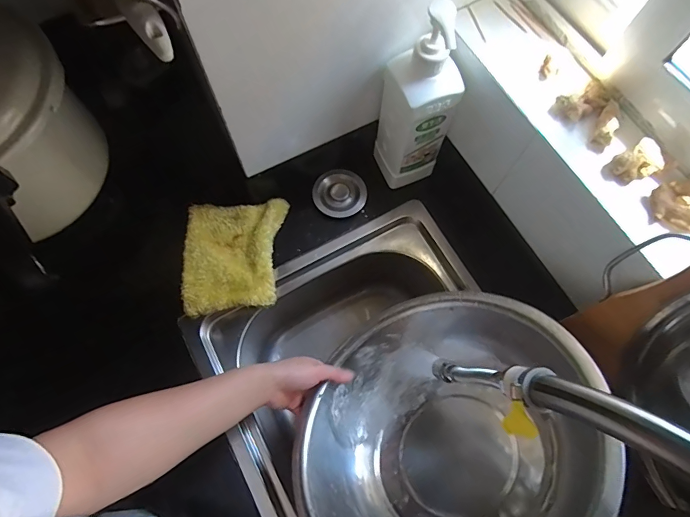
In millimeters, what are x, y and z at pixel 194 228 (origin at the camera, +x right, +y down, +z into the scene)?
(-226, -45, 606)

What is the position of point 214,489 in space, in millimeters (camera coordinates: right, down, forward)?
(-191, 338, 594)

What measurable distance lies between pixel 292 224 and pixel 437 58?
0.31 meters

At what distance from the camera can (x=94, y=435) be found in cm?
36.4

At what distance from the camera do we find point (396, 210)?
0.64 metres

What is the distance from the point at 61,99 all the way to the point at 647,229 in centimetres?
61.4

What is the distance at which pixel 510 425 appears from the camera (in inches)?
11.27

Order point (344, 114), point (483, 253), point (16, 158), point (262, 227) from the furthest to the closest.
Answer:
point (483, 253) > point (262, 227) > point (344, 114) > point (16, 158)

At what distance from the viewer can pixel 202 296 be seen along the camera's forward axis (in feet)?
1.89

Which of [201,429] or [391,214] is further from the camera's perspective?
[391,214]

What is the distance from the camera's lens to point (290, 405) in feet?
1.74

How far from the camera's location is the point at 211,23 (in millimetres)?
345

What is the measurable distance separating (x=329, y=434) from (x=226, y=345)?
19.6cm

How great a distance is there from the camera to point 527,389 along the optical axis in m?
0.28

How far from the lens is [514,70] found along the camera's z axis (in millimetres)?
451

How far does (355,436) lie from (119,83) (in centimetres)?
68.7

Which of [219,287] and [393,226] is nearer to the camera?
[219,287]

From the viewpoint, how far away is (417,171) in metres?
0.62

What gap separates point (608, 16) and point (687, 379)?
0.38 metres

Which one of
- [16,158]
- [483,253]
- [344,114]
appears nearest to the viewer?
[16,158]

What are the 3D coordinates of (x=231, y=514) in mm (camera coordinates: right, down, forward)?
(-162, 365, 578)

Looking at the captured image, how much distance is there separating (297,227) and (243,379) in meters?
0.25
